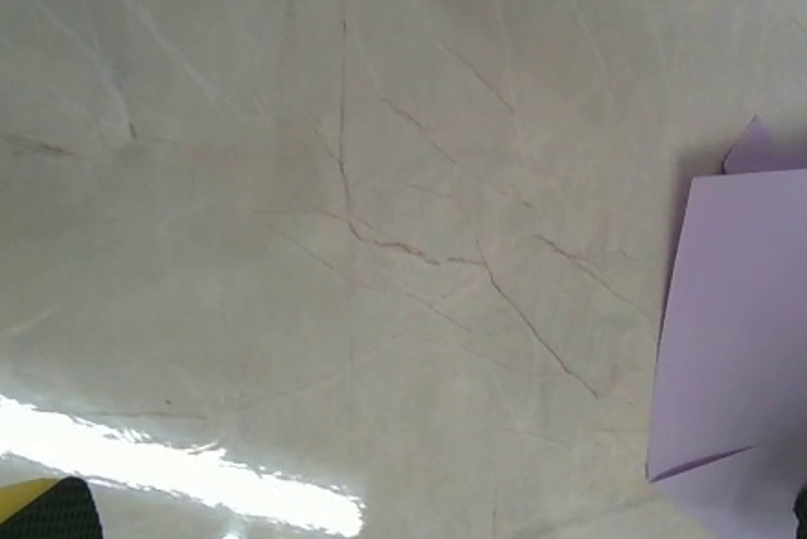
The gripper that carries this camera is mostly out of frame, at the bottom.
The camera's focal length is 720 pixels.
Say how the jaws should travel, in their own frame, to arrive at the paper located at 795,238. Right by 4.4 in, then down by 1.0 in, then forward by 5.4 in
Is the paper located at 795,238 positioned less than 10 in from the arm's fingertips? Yep
